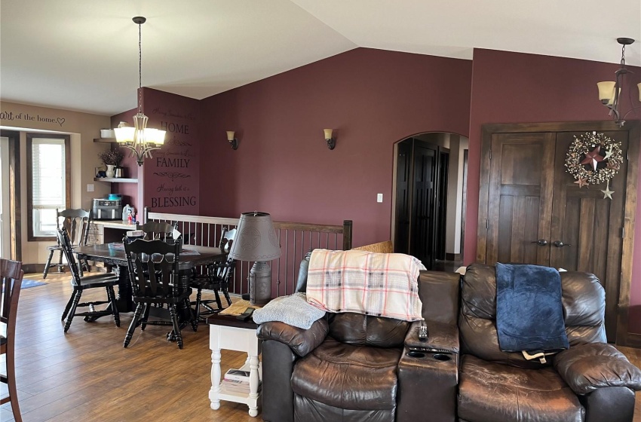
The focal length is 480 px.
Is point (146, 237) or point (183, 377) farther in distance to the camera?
point (146, 237)

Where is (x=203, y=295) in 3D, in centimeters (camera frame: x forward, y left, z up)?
(607, 146, -107)

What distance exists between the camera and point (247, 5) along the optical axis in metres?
4.36

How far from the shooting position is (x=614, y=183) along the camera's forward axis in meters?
4.45

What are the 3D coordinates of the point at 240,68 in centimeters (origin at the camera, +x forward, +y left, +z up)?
(618, 103, 182)

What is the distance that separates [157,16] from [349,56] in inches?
105

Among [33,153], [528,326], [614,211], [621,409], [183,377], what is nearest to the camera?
[621,409]

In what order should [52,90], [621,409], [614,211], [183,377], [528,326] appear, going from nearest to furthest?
1. [621,409]
2. [528,326]
3. [183,377]
4. [614,211]
5. [52,90]

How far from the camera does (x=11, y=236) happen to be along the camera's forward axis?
22.9 feet

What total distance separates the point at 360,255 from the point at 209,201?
4558 millimetres

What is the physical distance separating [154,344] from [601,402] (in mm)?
3503

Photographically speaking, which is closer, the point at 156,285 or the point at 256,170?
the point at 156,285

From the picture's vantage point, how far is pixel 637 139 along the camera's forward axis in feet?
14.3

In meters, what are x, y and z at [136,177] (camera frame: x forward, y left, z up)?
(7.23, 2.75, 0.50)

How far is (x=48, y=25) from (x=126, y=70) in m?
1.40

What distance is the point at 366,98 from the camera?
244 inches

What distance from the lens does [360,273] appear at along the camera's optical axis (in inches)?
128

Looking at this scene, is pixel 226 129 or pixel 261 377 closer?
pixel 261 377

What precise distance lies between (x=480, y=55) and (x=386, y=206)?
2.14 meters

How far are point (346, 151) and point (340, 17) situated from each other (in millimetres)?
2004

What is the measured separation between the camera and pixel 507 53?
15.4 ft

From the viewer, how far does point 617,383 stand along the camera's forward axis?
7.66 feet

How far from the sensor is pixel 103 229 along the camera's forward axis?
7.06 metres
